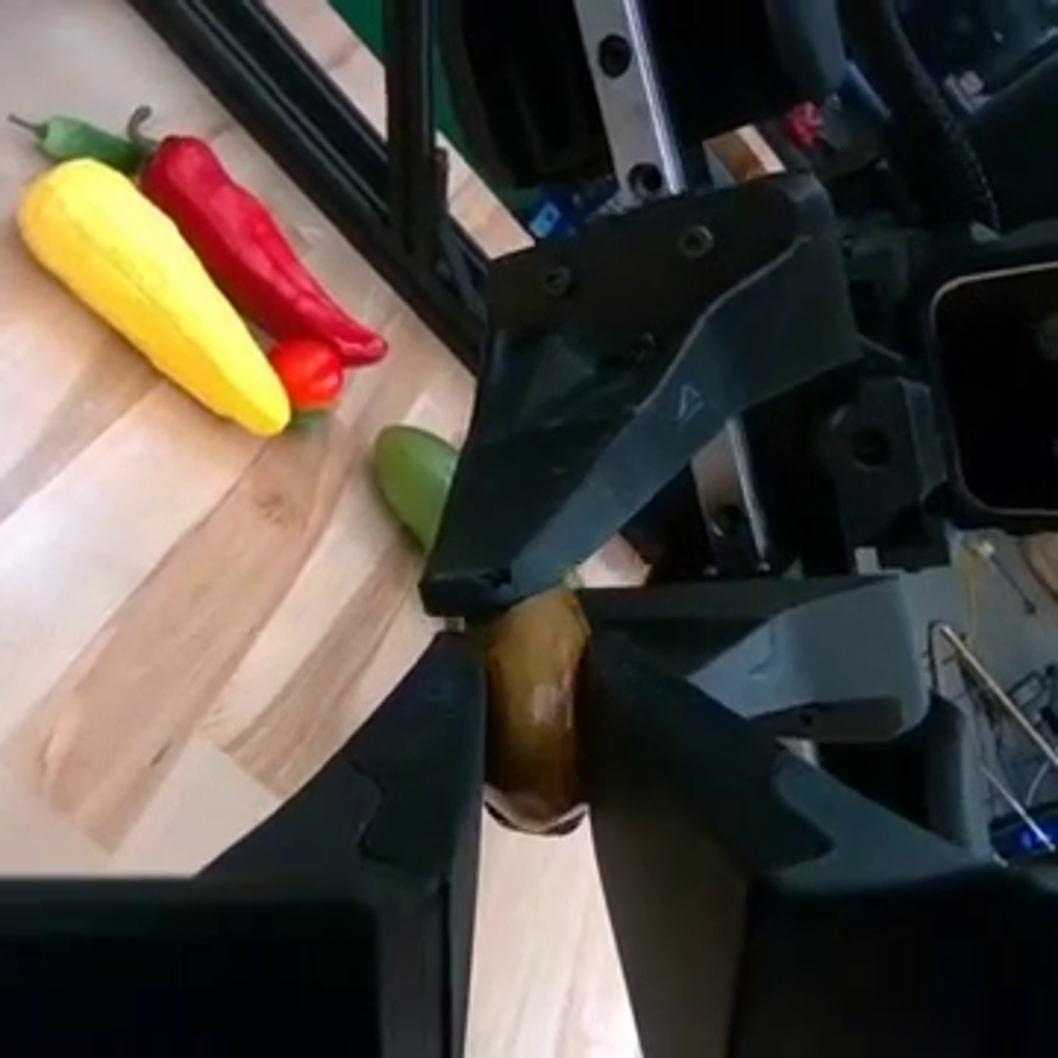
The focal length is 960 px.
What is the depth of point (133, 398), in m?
0.351
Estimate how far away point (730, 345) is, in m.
0.137
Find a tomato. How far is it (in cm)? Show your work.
Pixel: (304, 357)
Endpoints: (307, 339), (307, 412)
Apparent size = 412 - 339 = 73 px
True size ≈ 3.0 cm
Distance from the camera = focal length · true size / apparent size = 960 · 3.0 / 73 = 39.5 cm
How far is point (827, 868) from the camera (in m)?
0.058
